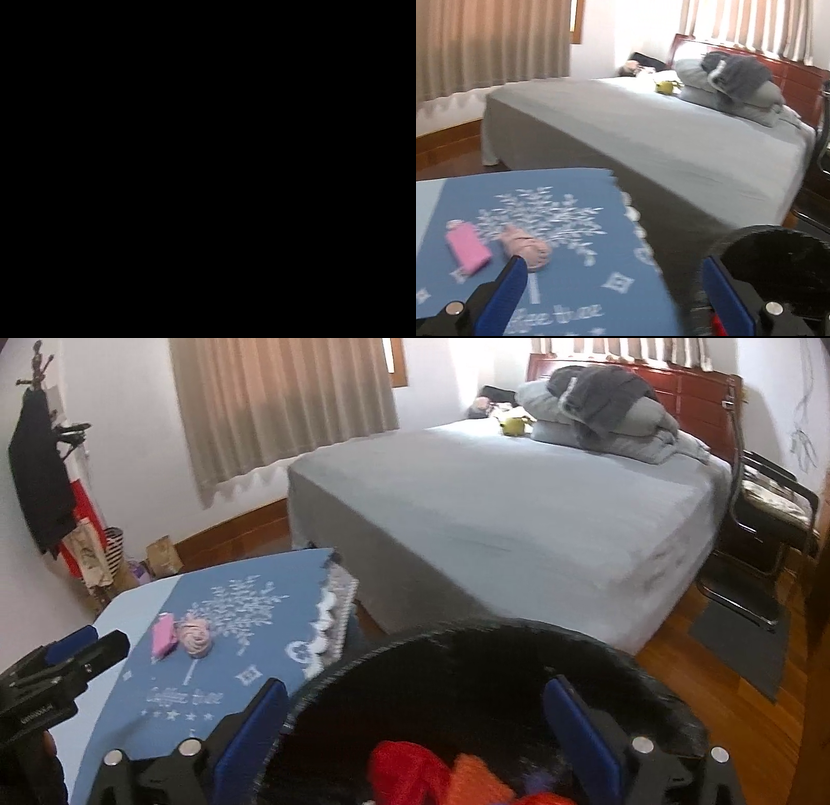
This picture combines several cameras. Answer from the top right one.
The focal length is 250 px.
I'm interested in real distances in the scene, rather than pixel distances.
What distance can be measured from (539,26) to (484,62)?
59.9cm

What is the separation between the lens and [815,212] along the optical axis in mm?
1320

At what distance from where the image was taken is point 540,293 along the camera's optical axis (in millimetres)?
222

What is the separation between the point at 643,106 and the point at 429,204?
1071mm

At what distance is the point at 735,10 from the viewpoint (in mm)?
1948

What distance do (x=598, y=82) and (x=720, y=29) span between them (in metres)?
1.496

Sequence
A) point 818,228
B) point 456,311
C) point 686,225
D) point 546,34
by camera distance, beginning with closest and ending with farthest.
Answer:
point 456,311
point 686,225
point 818,228
point 546,34

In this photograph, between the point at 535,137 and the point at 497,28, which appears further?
the point at 497,28

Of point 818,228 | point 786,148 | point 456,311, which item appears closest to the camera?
point 456,311

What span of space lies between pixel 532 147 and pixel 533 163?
0.083m

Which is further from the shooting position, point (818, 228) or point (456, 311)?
point (818, 228)

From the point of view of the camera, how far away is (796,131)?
1391 millimetres

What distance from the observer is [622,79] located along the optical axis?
2.073 m

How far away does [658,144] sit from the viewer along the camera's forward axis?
0.742 meters

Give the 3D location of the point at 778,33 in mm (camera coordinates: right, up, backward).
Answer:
(1456, 1314, -1713)

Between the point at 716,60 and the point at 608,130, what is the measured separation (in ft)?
3.291

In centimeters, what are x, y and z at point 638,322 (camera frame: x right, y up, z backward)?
(1.6, -14.9, -20.6)

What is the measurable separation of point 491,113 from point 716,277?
5.418 ft

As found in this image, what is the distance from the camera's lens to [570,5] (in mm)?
1950

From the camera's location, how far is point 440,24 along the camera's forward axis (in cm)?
121.2

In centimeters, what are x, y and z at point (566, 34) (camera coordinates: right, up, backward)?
(-52.0, 128.9, -207.0)

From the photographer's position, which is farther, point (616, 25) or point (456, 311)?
point (616, 25)

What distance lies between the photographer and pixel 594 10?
2272 millimetres
